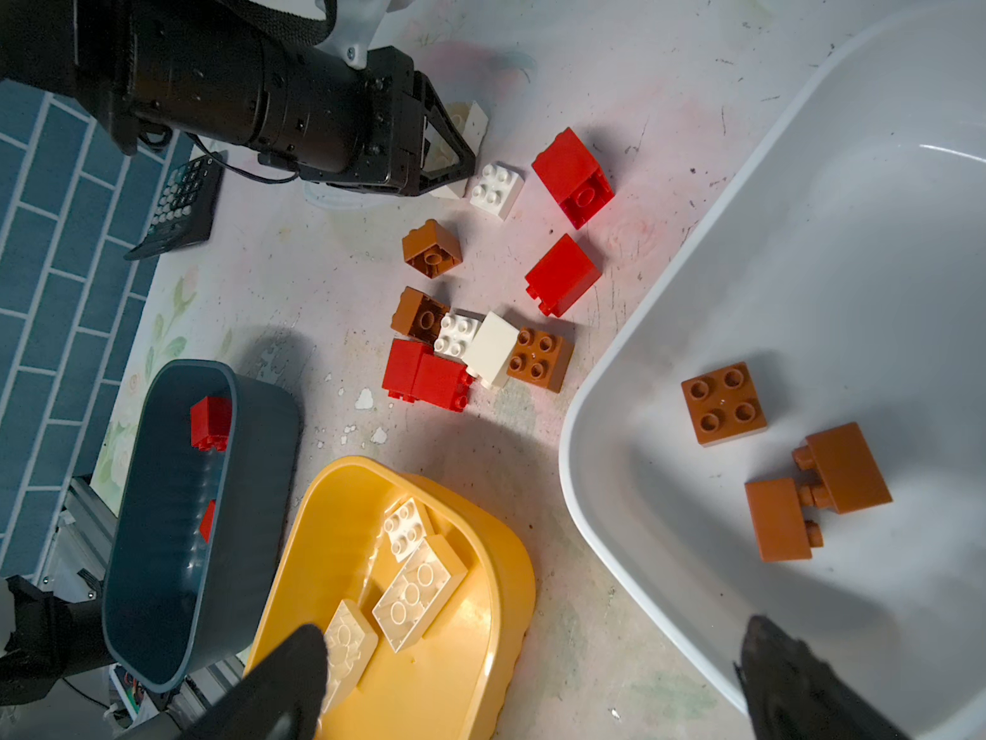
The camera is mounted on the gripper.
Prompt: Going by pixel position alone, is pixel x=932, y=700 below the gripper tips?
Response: yes

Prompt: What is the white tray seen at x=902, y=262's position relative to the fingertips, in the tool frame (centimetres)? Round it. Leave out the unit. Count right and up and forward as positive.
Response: 18, 5, 15

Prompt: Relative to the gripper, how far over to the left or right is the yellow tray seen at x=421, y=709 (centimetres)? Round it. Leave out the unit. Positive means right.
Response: -7

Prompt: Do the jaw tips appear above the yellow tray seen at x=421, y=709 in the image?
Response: yes

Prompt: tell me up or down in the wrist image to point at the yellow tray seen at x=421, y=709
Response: down

